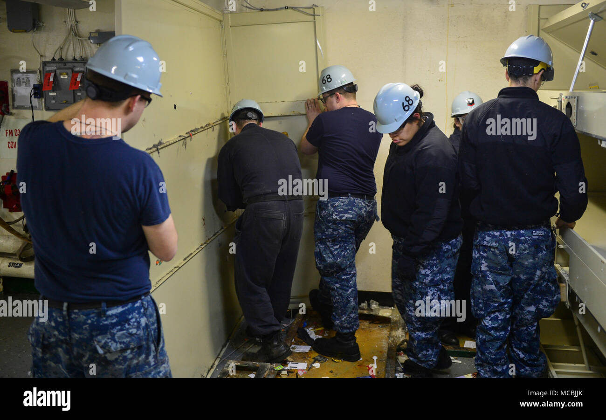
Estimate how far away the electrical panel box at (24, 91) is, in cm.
366.4
